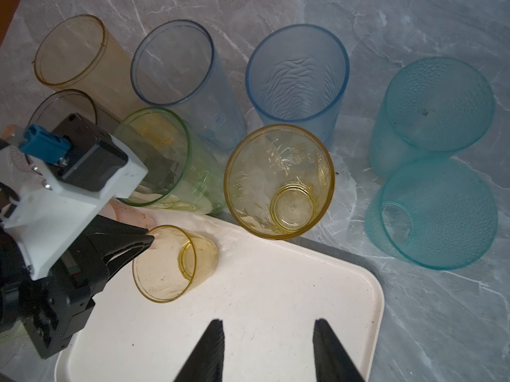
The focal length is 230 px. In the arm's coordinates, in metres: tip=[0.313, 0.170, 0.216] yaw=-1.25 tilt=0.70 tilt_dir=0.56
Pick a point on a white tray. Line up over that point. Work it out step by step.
White tray: pixel (277, 285)
Going straight down, the gripper lands at: (302, 277)
Gap right in the image: about -0.032 m
Gap up in the image: about -0.010 m
Image right, in the arm's axes = (cos(yaw), sin(yaw)) = (cos(-1.25), sin(-1.25)) = (0.315, -0.949)
Image up, in the arm's axes = (-sin(yaw), cos(yaw)) = (0.949, 0.315)
Move = gap right * image right + gap up * image up = -0.032 * (0.315, -0.949) + (-0.010) * (0.949, 0.315) = (-0.020, 0.027) m
Goal = tip + move = (0.313, 0.170) + (-0.020, 0.027) = (0.293, 0.197) m
Length of the move = sqrt((-0.020)^2 + 0.027^2) = 0.034 m
Already lined up (within 0.02 m)? 0.034 >= 0.02, so no
